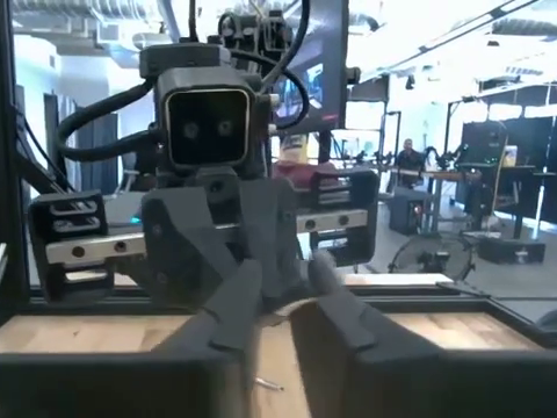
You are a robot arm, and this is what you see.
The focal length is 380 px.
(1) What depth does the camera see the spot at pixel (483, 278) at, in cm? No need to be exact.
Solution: 333cm
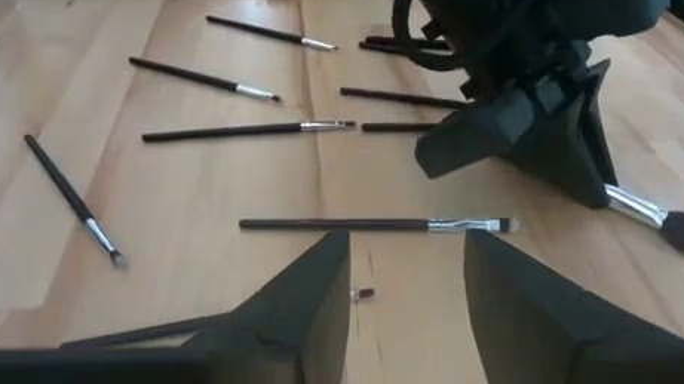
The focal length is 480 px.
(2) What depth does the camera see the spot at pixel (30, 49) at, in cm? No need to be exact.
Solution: 41cm
